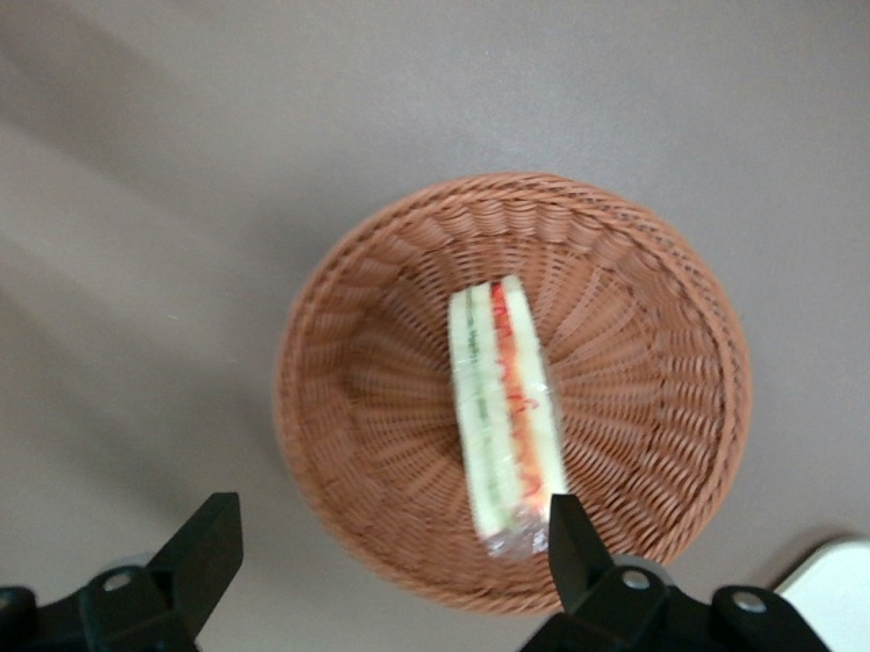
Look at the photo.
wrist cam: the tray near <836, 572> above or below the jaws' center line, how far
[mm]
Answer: 163 mm down
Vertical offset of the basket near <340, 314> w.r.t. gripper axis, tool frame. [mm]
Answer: 33 mm up
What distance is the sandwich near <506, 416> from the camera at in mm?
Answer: 284 mm
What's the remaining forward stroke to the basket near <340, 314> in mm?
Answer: 192 mm
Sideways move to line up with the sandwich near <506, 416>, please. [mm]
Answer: 49 mm to the right
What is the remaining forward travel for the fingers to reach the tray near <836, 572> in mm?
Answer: 203 mm
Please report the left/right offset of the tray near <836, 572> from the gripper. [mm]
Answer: 311 mm to the right
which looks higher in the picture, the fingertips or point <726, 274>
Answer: point <726, 274>
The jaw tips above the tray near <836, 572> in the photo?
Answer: yes
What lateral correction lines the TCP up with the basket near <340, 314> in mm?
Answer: 51 mm to the left
